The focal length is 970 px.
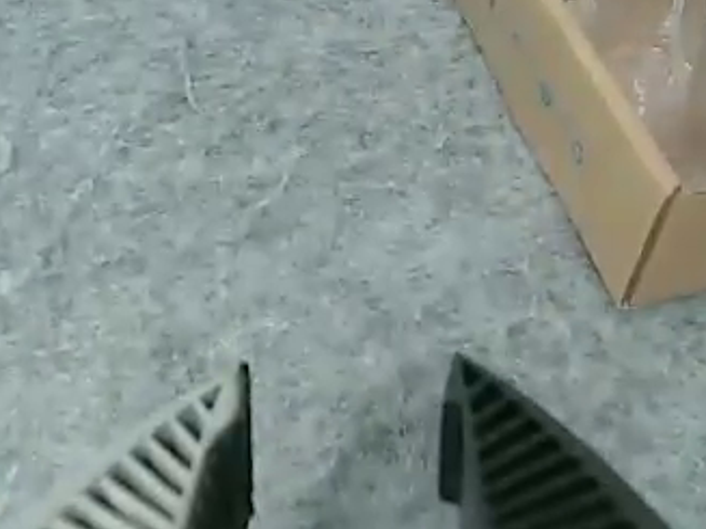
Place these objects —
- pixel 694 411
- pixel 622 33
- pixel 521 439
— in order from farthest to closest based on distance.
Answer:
1. pixel 622 33
2. pixel 694 411
3. pixel 521 439

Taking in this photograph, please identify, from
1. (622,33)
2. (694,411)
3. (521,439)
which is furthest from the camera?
(622,33)

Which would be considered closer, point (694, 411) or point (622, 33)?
point (694, 411)

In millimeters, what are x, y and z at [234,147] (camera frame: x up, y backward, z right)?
(40, -329, -40)

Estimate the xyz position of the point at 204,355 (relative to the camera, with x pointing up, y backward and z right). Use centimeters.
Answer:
(-2.6, -27.9, -4.3)

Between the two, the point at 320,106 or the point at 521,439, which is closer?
the point at 521,439

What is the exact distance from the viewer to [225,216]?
1.019 ft

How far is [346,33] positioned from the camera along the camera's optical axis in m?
0.366

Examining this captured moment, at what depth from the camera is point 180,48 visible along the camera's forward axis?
360 millimetres

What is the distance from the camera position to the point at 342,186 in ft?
1.042

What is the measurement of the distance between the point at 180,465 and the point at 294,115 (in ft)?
0.800

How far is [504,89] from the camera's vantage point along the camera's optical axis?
339mm

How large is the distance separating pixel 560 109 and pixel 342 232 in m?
0.077

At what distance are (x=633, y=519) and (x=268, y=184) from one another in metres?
0.233

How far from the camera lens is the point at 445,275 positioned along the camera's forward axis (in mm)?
295

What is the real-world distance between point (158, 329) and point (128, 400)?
0.024m

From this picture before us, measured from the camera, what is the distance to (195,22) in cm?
37.0

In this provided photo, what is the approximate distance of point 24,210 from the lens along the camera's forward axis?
31.3cm

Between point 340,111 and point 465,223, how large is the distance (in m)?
0.065

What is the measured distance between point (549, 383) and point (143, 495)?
0.188 meters

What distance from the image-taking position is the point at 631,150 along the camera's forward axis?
10.19 inches

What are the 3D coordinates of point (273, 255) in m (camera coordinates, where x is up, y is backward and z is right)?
(0.003, -0.301, -0.025)
